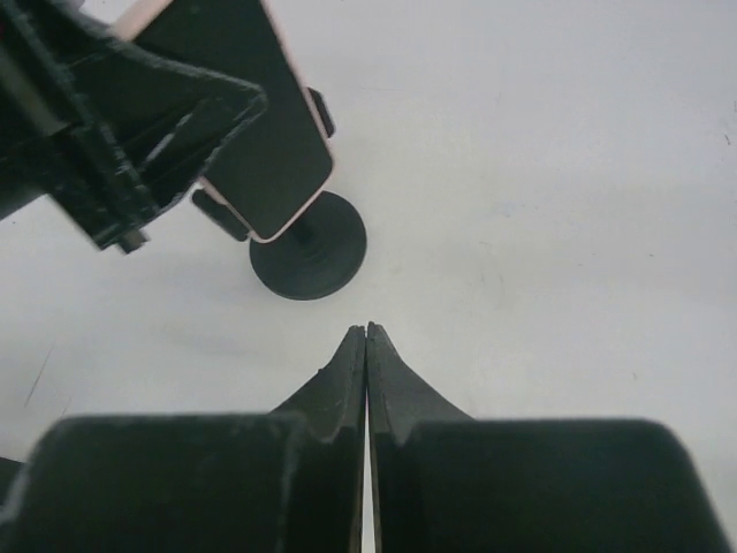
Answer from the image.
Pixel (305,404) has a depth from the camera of 8 cm.
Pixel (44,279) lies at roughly 45 cm from the camera.
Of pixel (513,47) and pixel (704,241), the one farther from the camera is pixel (513,47).
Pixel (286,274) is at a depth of 40 cm.
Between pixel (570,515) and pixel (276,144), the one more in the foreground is pixel (570,515).
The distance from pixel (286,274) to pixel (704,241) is 37 cm.
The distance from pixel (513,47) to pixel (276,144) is 38 cm.
